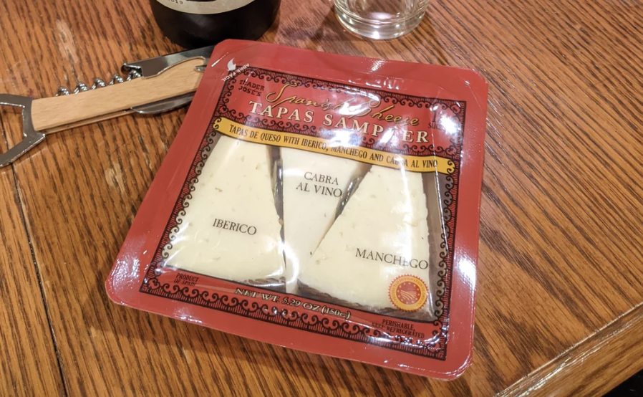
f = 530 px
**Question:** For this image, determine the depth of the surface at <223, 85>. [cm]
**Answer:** 30.1

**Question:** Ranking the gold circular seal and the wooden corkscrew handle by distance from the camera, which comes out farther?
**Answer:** wooden corkscrew handle

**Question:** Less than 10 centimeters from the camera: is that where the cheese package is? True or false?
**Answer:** False.

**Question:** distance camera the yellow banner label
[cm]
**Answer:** 28.3

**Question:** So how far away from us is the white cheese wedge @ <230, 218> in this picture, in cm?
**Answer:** 26.3

